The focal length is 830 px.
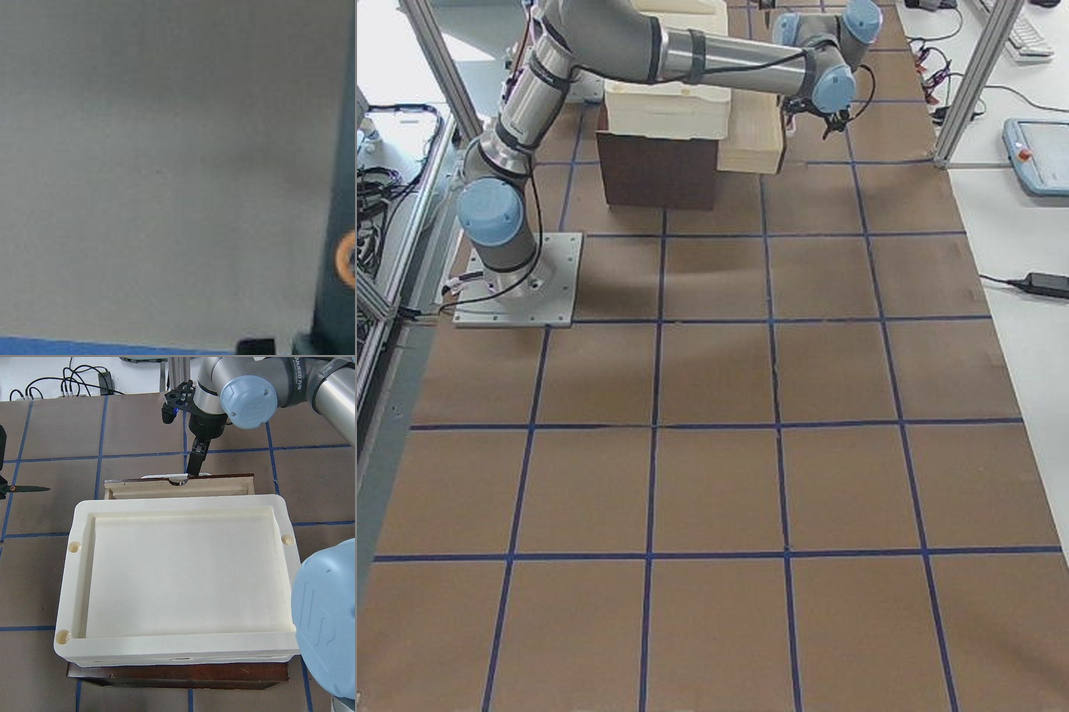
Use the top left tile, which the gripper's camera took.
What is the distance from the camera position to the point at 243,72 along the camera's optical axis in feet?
1.030

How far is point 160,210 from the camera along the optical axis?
333 millimetres

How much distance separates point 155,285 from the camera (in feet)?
1.118

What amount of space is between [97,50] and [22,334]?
0.395ft

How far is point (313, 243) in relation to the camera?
323mm

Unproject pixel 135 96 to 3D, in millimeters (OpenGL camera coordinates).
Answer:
(-16, 32, -325)

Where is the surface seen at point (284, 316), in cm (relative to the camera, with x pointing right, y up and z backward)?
(4.2, -5.5, -33.2)

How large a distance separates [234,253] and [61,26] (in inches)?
4.36

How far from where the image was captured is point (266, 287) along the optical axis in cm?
33.1

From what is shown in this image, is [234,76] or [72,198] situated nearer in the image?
[234,76]

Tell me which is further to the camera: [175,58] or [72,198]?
[72,198]

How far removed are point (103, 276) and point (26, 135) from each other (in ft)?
0.210

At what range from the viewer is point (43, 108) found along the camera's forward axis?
333 mm

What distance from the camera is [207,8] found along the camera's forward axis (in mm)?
311

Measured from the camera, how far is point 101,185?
1.102ft

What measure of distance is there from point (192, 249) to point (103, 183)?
0.044 m

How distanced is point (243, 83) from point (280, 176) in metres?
0.039

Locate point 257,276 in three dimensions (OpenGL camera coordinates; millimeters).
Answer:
(32, -39, -331)

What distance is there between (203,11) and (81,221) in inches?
3.81

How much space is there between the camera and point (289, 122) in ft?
1.032
